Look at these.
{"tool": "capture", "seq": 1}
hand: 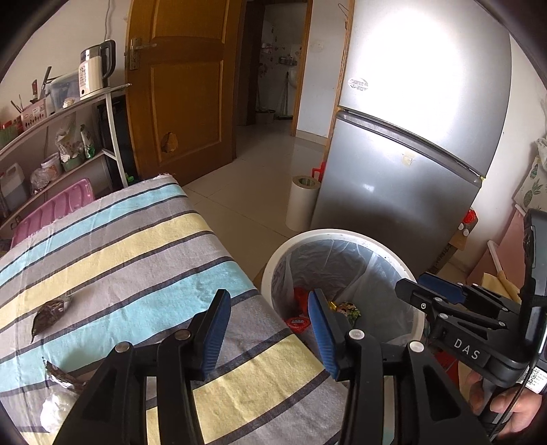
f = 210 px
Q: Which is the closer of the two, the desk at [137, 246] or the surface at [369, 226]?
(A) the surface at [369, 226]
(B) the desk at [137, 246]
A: (B) the desk at [137, 246]
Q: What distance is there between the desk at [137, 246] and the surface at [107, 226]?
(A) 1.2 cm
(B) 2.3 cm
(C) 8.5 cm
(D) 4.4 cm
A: (C) 8.5 cm
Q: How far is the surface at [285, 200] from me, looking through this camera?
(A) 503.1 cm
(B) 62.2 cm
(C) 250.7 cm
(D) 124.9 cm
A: (D) 124.9 cm
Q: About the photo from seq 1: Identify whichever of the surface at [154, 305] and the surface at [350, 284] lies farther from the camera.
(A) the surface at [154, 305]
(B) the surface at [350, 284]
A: (B) the surface at [350, 284]
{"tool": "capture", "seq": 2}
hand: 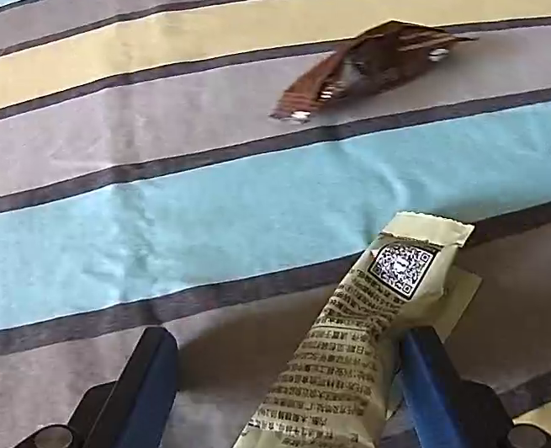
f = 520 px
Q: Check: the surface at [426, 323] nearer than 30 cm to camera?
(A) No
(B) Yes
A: (B) Yes
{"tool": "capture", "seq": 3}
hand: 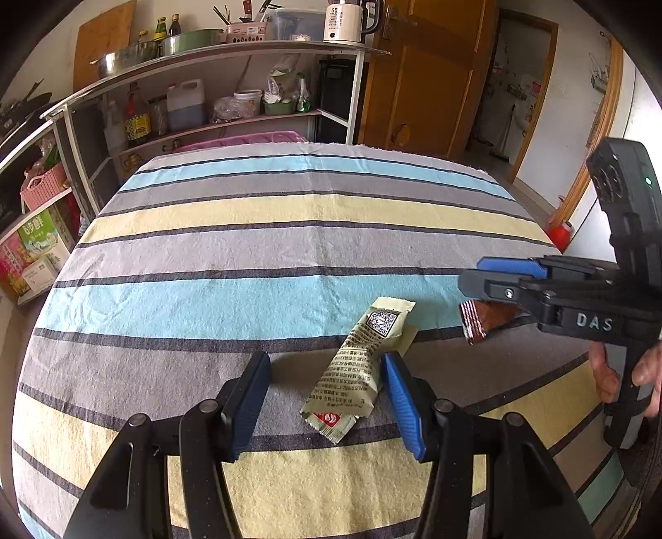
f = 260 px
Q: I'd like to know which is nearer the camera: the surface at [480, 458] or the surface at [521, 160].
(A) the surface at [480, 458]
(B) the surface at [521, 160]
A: (A) the surface at [480, 458]
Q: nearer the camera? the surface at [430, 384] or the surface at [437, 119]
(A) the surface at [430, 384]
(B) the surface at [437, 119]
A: (A) the surface at [430, 384]
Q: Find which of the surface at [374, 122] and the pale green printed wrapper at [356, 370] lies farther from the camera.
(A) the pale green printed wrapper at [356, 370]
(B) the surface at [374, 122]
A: (B) the surface at [374, 122]
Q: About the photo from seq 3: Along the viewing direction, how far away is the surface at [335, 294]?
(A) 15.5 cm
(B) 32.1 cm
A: (A) 15.5 cm
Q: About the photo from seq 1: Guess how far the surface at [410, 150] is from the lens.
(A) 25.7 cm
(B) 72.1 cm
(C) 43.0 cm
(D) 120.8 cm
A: (C) 43.0 cm
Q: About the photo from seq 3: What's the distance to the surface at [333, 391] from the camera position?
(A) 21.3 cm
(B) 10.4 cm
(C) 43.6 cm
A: (B) 10.4 cm
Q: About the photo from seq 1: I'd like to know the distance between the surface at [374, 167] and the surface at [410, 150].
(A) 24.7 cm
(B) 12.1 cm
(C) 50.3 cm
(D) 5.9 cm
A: (B) 12.1 cm
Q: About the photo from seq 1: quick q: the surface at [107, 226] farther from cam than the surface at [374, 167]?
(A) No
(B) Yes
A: (A) No
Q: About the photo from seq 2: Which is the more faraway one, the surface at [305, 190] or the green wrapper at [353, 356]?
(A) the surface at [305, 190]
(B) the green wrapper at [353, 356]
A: (A) the surface at [305, 190]
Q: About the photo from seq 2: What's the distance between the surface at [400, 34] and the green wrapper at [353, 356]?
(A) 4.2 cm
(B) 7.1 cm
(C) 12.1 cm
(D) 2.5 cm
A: (C) 12.1 cm
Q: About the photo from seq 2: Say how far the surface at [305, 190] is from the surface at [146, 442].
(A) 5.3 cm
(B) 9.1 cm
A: (B) 9.1 cm
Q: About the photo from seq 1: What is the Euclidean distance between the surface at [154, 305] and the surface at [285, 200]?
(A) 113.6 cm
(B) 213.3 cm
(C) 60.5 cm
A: (A) 113.6 cm
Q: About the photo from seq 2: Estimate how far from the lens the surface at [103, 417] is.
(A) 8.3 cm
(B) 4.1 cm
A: (A) 8.3 cm
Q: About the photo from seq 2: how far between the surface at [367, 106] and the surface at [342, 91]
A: 1.9 cm
